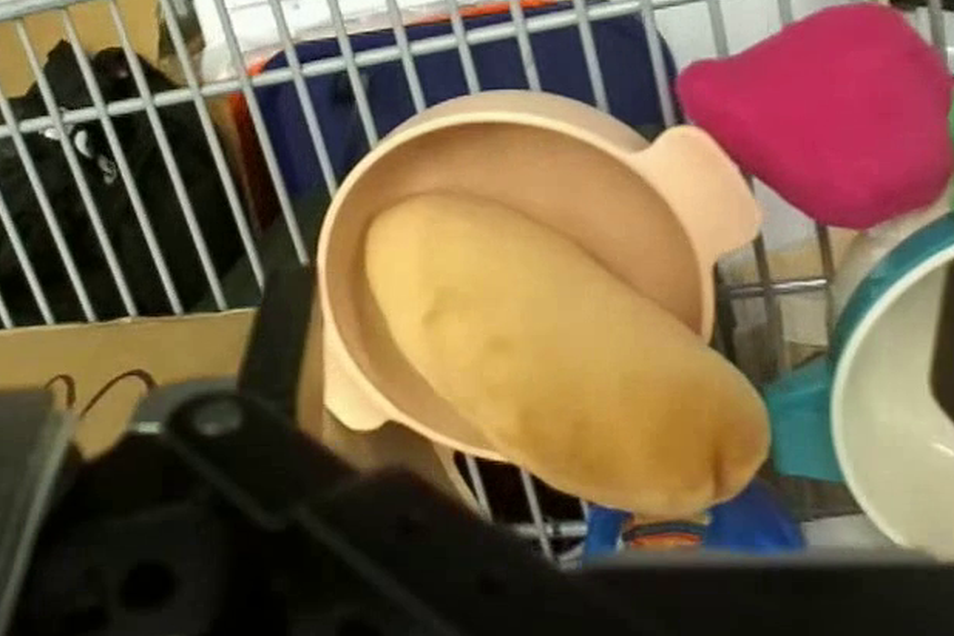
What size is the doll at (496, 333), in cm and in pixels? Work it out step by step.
True size ≈ 13.2 cm
Opposite edges: (367, 241), (731, 500)
Apparent size = √((731 − 367)² + (500 − 241)²) = 447 px
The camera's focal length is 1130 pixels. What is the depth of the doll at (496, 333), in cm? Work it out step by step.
Distance = focal length × true size / apparent size = 1130 × 13.2 / 447 = 33.4 cm
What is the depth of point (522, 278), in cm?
32.8
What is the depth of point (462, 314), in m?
0.328
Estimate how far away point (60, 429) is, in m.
0.112
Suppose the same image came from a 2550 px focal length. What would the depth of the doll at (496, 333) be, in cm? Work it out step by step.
Distance = focal length × true size / apparent size = 2550 × 13.2 / 447 = 75.3 cm
